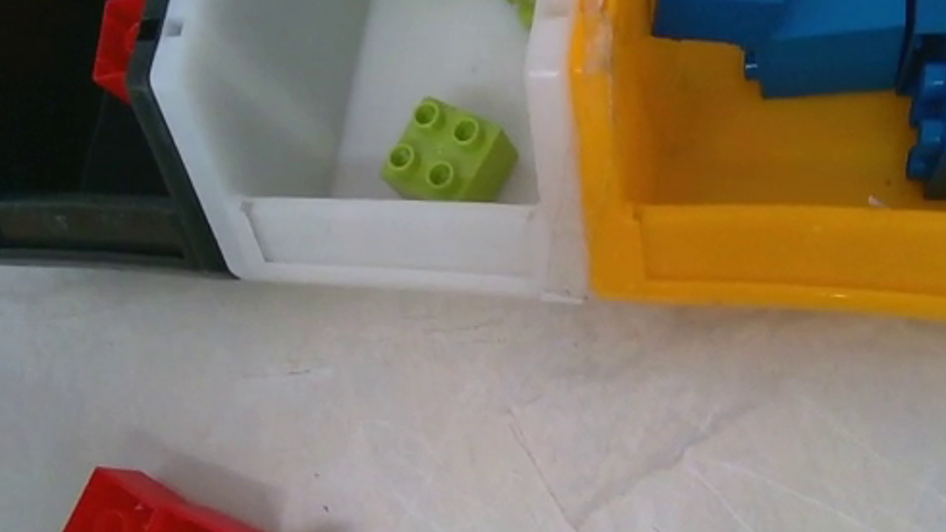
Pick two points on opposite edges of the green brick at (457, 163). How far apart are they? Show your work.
True span ≈ 3.6 cm
Edge pixels: (401, 139), (504, 183)
Span in the image = √((504 − 401)² + (183 − 139)²) = 112 px
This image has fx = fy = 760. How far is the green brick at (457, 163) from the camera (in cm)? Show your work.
Distance from the camera = focal length × true span / span in the image = 760 × 3.6 / 112 = 24.4 cm
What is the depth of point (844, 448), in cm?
21.2
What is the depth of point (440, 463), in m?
0.246
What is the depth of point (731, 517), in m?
0.217
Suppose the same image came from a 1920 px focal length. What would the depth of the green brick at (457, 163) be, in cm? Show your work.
Distance from the camera = focal length × true span / span in the image = 1920 × 3.6 / 112 = 61.7 cm
